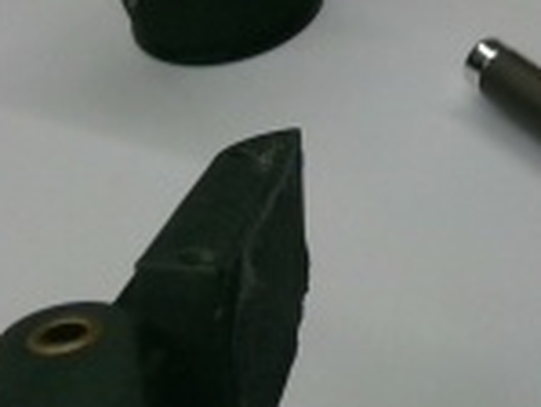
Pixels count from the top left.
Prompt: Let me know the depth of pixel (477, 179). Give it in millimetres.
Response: 243 millimetres

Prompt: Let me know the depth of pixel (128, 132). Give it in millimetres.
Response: 303 millimetres

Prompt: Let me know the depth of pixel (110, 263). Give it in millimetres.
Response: 259 millimetres

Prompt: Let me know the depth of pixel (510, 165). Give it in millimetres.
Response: 245 millimetres

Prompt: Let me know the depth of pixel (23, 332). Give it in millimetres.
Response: 72 millimetres

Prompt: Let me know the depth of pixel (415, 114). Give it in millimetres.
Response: 273 millimetres

